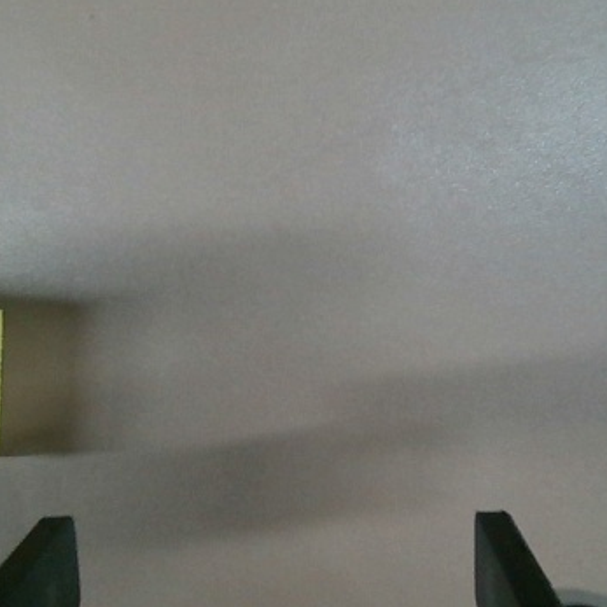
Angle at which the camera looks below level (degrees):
81
